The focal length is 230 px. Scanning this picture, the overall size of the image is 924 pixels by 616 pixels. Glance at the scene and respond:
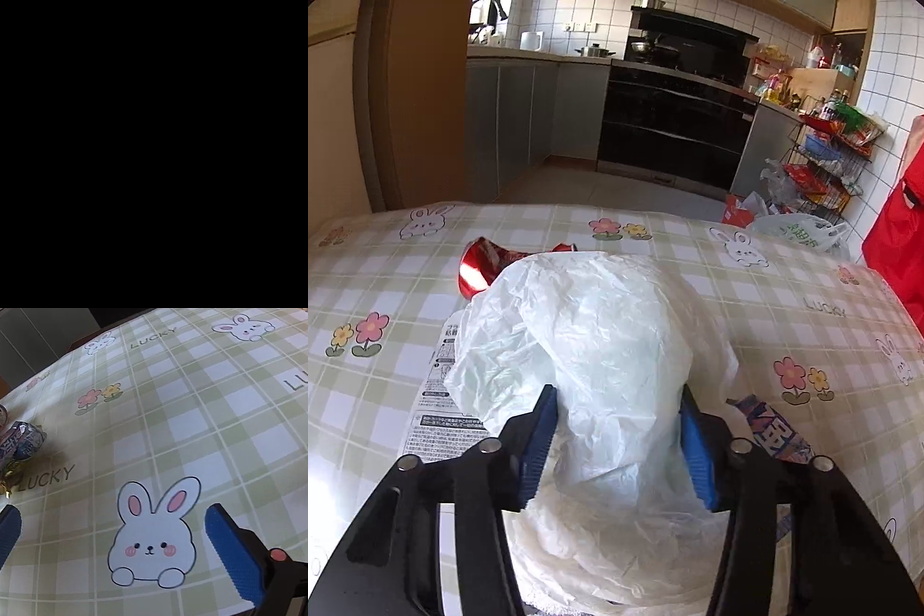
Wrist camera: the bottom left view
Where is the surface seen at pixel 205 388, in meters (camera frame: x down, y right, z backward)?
(-0.082, 0.060, -0.249)

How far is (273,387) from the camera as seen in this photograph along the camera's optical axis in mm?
212

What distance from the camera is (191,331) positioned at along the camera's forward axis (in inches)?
13.34

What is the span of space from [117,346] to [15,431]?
264 millimetres

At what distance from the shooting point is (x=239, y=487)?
17.2 cm

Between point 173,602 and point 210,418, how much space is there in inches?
6.55

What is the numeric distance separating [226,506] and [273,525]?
0.132 feet

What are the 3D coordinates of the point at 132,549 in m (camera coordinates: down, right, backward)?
(0.070, -0.016, -0.175)

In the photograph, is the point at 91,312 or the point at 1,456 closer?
the point at 1,456

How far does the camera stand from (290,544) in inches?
5.23

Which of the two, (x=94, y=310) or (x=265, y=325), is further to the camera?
(x=94, y=310)

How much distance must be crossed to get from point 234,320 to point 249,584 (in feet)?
1.26

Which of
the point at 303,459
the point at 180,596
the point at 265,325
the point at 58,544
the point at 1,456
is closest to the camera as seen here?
the point at 180,596

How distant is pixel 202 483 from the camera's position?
18.7cm

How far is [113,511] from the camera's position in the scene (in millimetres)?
202

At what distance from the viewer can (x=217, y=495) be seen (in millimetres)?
176

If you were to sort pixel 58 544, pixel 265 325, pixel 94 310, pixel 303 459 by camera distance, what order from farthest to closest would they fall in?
pixel 94 310 → pixel 265 325 → pixel 58 544 → pixel 303 459

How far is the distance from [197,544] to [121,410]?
7.42 inches

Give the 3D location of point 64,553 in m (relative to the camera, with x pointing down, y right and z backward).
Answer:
(0.087, -0.080, -0.192)

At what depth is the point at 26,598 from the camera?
0.560 ft

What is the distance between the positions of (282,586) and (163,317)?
50.0 cm

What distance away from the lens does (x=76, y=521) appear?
0.21 meters

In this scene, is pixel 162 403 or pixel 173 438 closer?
pixel 173 438
